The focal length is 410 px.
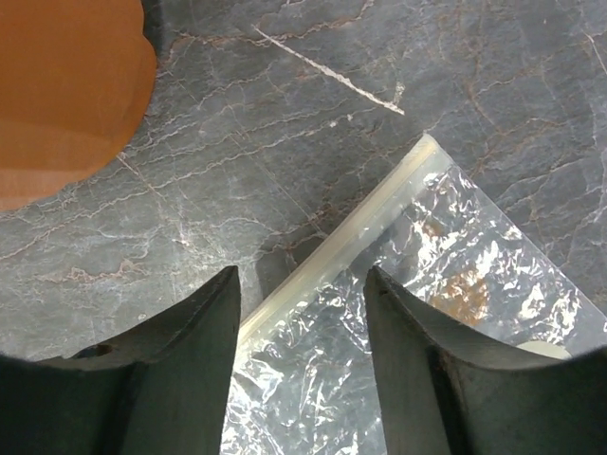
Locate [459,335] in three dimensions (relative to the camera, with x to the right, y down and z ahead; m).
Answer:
(0.033, 0.023, 0.085)

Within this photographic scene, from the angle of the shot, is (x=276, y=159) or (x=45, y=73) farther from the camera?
(x=276, y=159)

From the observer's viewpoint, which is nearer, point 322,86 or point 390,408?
point 390,408

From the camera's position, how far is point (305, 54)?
0.534 ft

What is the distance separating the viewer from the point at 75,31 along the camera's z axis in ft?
0.344

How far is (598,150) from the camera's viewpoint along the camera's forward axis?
156mm

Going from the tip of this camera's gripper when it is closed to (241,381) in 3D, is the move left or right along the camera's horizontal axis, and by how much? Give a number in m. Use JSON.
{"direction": "left", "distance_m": 0.026}

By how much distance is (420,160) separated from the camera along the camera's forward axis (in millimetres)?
162

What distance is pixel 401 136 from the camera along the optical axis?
0.531ft

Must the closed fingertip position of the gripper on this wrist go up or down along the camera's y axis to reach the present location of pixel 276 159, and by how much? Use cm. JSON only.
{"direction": "up", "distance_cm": 4.5}

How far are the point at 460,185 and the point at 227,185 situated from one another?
0.307ft

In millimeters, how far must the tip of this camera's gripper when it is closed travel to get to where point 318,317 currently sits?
29

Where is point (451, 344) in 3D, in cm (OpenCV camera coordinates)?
(2.9, 2.3, 8.0)

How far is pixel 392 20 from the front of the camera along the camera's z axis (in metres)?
0.159

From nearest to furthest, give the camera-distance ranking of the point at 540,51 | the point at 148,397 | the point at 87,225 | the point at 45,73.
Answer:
1. the point at 148,397
2. the point at 45,73
3. the point at 540,51
4. the point at 87,225

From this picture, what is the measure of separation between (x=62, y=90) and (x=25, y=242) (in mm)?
100

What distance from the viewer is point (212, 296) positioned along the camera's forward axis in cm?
11.1

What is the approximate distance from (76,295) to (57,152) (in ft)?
0.261

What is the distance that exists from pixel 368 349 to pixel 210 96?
0.122 metres

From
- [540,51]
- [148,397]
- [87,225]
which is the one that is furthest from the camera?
[87,225]

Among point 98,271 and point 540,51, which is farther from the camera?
point 98,271

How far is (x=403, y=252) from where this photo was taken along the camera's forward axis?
0.165m

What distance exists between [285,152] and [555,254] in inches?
4.51

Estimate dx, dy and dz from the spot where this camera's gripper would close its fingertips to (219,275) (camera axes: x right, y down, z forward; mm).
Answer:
(-27, -2, -14)

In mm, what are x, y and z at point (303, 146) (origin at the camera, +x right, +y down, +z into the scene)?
(0, -33, 165)

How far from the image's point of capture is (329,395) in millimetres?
171

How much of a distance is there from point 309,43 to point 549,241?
123mm
